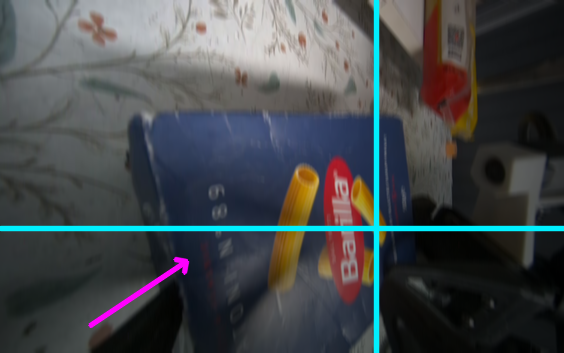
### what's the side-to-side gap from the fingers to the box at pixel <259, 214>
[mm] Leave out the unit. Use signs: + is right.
-9

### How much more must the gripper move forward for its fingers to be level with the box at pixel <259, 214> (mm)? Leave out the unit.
11

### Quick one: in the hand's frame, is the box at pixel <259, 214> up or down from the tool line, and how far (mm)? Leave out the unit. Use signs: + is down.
-34

